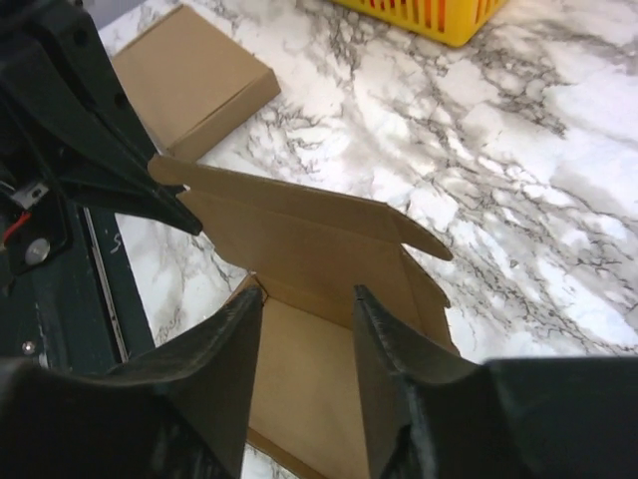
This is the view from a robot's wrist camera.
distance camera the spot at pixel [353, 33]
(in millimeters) Approx. 428 millimeters.
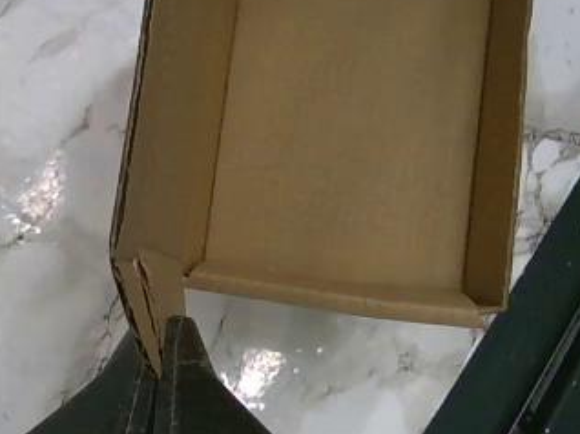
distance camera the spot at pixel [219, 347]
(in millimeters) Approx. 232 millimeters.
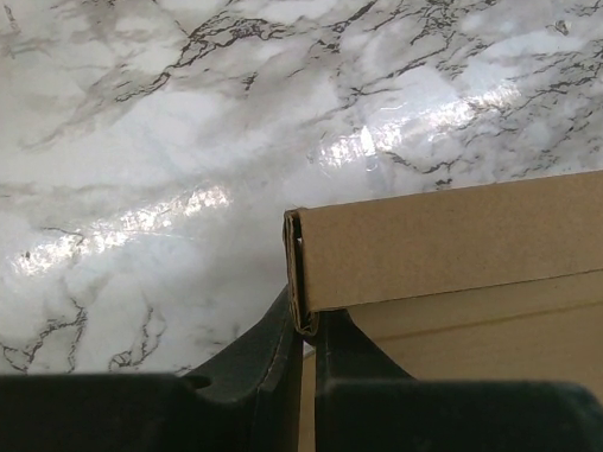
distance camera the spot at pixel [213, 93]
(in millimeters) Approx. 176 millimeters.
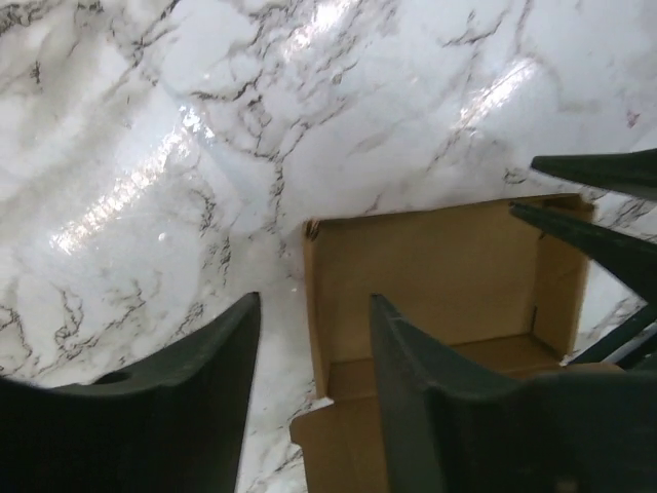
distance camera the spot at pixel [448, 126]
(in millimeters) Approx. 190 millimeters.
